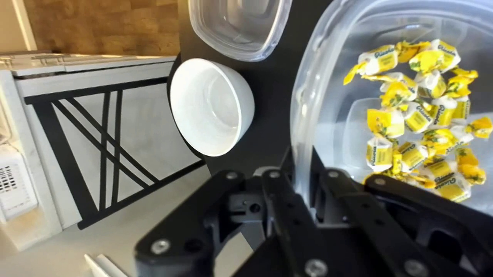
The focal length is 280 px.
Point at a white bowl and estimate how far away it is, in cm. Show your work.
Pixel: (211, 107)
Opposite edges: (169, 88), (248, 127)
Span in pixels = √((248 - 169)² + (127 - 88)²) = 88 px
Physical span ≈ 15.3 cm
Distance from the camera = focal length · physical span / span in pixels = 280 · 15.3 / 88 = 48.7 cm
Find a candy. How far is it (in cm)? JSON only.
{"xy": [418, 117], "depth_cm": 19.4}
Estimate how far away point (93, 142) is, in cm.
97.4
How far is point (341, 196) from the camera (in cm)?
10.6
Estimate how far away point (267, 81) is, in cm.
45.3
